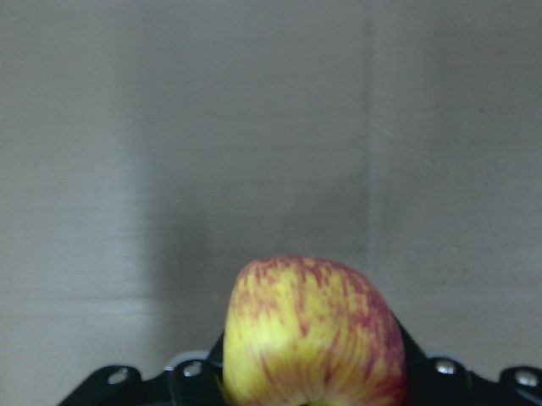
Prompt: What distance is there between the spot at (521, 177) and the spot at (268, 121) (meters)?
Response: 0.145m

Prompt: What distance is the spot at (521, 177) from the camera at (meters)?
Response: 0.221m

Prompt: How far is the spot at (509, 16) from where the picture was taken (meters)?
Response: 0.208m

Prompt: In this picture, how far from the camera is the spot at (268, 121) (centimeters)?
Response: 21.9cm

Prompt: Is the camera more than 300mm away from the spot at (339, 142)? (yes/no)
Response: no

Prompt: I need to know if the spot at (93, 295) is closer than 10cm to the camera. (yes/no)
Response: no

